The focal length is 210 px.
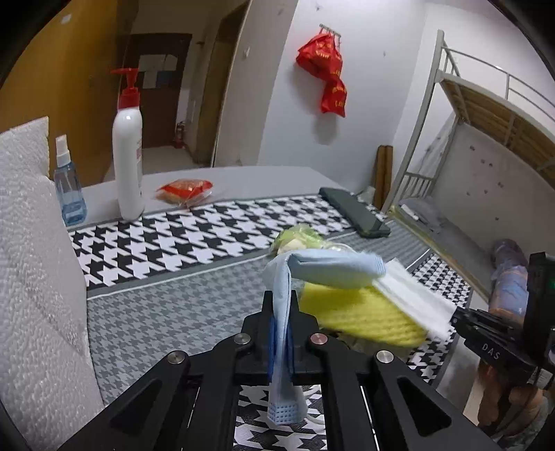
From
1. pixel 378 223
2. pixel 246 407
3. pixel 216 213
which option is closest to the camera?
pixel 246 407

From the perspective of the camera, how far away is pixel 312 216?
0.36 meters

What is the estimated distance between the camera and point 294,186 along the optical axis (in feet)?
1.50

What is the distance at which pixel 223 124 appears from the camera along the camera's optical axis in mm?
1679

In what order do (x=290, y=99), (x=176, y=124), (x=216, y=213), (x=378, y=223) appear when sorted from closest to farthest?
(x=216, y=213), (x=378, y=223), (x=290, y=99), (x=176, y=124)

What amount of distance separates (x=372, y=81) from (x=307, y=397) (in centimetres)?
205.6

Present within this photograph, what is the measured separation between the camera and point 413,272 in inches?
11.60

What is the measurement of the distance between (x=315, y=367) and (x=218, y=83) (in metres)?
2.79

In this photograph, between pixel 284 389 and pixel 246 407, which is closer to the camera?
pixel 284 389

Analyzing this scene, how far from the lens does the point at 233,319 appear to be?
17.7 cm

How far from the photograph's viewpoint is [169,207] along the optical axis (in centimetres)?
28.7

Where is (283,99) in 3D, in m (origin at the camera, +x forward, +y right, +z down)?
(1.111, 0.029, -0.881)

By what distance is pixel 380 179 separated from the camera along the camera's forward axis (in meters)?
2.06

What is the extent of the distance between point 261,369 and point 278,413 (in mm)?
39

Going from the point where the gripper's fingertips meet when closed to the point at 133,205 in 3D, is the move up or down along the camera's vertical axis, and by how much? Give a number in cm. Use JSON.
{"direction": "up", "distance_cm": 8.1}

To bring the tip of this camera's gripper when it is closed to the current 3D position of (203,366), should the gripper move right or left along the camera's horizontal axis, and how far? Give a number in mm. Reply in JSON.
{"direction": "left", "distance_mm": 27}

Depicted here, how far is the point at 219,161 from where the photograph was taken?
73.34 inches

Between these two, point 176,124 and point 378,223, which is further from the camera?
point 176,124

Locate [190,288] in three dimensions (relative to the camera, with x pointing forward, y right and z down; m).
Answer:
(0.192, -0.086, 0.045)

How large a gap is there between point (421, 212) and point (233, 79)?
1845mm

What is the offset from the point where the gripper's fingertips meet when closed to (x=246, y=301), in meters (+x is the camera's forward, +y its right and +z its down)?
(0.065, -0.030, 0.022)

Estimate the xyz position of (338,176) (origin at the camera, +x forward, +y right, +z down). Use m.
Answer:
(1.828, 0.540, -0.594)

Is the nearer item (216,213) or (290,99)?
(216,213)

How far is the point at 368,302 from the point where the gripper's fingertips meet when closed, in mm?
68

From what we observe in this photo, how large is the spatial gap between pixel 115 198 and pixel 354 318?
38.1 cm

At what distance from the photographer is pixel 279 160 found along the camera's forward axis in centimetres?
139.7

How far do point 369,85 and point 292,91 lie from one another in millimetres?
819
